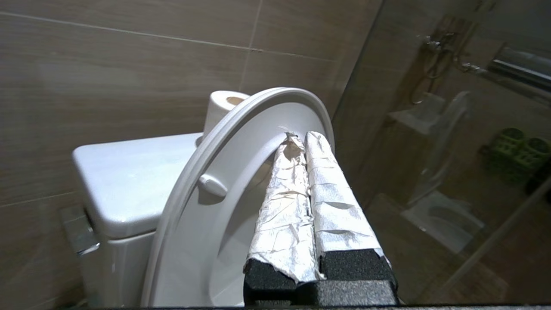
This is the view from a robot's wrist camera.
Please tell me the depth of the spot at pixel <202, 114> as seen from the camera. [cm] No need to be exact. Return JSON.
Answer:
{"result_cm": 64}
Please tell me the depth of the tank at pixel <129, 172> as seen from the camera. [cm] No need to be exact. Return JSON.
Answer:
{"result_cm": 39}
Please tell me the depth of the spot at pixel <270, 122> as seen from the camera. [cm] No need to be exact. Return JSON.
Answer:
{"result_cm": 36}
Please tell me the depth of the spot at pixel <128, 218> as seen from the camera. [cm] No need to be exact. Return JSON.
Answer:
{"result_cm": 32}
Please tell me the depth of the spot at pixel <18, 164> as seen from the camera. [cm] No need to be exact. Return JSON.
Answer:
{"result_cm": 46}
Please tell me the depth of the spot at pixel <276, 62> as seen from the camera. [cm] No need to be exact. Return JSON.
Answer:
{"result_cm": 68}
